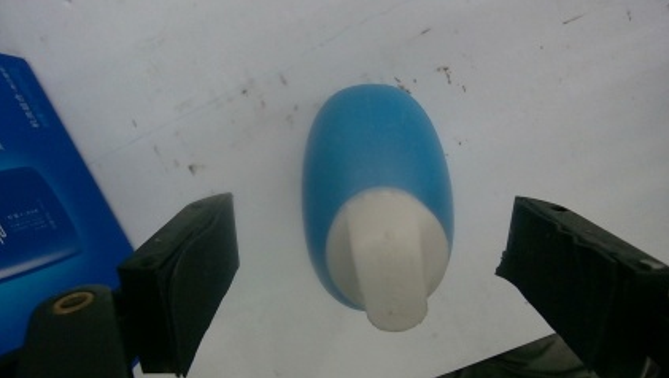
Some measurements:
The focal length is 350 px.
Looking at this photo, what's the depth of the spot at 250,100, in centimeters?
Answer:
26.8 cm
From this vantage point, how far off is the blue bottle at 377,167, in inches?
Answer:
4.1 in
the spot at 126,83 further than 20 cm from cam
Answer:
yep
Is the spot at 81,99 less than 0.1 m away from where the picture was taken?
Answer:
nope
